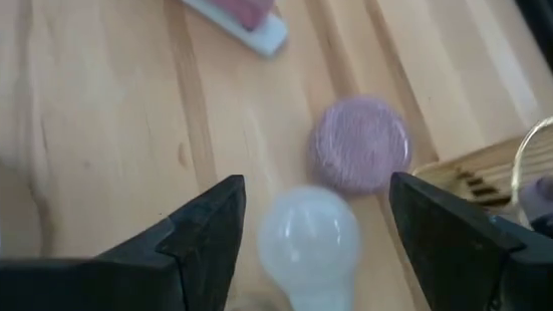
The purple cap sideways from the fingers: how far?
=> Right 3.1 cm.
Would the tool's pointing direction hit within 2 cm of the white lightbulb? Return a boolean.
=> False
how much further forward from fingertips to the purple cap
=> 8.0 cm.
